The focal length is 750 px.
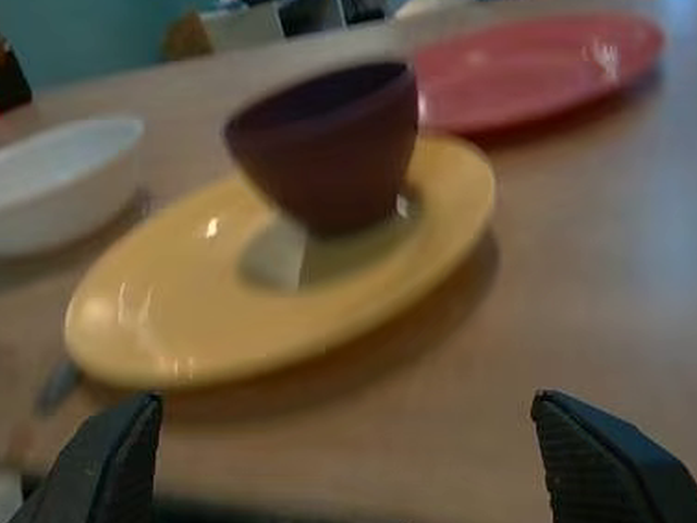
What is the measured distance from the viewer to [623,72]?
0.454 metres

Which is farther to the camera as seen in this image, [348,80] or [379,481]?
[348,80]

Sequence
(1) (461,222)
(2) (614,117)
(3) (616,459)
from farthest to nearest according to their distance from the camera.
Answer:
(2) (614,117) → (1) (461,222) → (3) (616,459)

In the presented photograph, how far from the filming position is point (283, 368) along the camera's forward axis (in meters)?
0.276

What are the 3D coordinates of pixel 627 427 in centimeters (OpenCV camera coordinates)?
(3.4, 2.1, 9.7)

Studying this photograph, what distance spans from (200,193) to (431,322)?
0.617 ft

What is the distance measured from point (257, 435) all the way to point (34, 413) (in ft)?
0.366

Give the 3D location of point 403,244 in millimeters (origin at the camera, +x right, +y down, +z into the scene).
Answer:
(23, -7, 324)

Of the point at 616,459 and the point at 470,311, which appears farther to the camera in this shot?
the point at 470,311

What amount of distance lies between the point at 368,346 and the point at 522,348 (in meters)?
0.055

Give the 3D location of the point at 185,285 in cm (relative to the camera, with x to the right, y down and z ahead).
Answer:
(-7.8, 1.1, 35.7)

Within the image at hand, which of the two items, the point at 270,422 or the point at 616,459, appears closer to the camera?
the point at 616,459

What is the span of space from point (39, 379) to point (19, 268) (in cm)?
15.3

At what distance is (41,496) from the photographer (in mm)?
78

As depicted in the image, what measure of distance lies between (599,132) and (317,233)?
0.163 metres

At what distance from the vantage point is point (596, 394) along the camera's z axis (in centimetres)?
23.1

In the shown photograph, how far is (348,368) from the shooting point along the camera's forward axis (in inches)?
10.70

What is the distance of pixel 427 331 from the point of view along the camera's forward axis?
28.1 cm

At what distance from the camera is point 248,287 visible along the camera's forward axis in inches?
13.42

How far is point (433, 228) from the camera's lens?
32.2cm

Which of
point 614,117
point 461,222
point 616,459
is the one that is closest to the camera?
point 616,459

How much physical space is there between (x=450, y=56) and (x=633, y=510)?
20.65 inches

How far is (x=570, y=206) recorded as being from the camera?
0.346 meters
